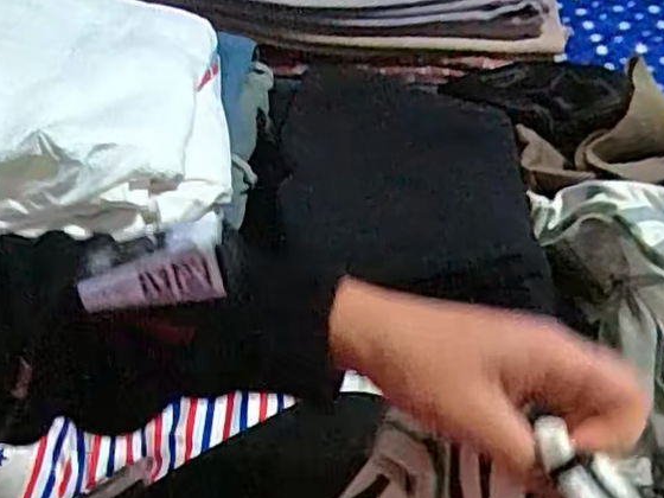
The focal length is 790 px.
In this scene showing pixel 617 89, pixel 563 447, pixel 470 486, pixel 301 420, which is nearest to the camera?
pixel 563 447

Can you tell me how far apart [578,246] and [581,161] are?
137 millimetres

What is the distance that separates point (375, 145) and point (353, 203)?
0.254 ft

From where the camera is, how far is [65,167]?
525 millimetres

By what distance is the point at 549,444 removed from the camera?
322 mm

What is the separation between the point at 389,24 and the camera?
88.6 cm

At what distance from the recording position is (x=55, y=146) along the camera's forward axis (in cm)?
52.1

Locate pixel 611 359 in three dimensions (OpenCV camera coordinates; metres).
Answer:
(0.109, 0.043, 0.321)

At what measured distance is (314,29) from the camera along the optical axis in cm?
88.7

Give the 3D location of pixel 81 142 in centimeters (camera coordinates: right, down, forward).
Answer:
(-17.5, -7.4, 53.4)

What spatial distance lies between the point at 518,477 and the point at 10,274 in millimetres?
242

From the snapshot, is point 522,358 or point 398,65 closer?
point 522,358

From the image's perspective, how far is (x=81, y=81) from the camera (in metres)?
0.63

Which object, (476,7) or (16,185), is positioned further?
(476,7)

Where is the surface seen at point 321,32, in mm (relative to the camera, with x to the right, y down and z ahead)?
(-11, -246, 885)

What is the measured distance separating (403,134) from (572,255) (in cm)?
29.2

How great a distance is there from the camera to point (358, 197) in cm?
91.6

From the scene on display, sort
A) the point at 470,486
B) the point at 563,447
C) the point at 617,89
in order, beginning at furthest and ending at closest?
the point at 617,89
the point at 470,486
the point at 563,447

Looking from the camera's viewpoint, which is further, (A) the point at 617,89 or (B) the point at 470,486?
(A) the point at 617,89

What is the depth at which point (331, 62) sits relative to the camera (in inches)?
35.73

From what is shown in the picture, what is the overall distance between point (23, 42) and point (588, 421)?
0.56 m

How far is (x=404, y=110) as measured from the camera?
3.025 ft

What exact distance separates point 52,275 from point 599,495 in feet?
0.81
